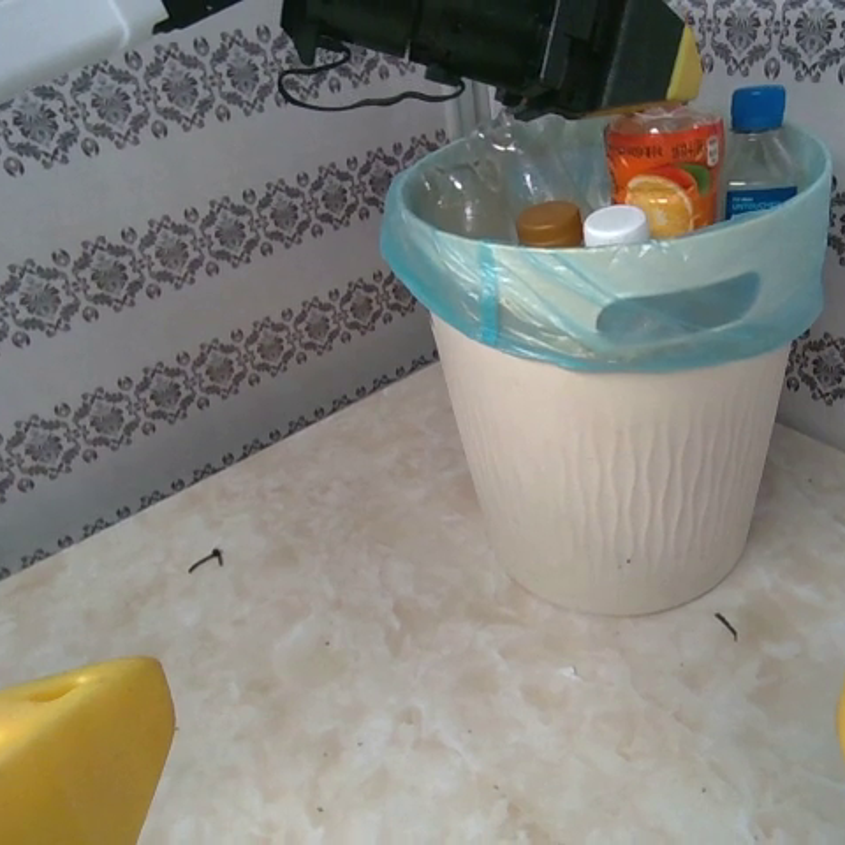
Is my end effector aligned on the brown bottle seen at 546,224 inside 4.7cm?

Yes.

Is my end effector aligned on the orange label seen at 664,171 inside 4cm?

No.

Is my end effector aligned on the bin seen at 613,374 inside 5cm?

No.

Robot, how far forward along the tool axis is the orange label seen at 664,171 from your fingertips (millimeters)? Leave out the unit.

347

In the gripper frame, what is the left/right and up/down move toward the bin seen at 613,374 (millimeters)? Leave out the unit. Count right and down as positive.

[59, 60]

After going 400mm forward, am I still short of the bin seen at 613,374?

No.

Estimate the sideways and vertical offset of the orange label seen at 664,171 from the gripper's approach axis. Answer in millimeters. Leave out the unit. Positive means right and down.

[93, -34]

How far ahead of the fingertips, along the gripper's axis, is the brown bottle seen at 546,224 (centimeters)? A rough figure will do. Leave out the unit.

36

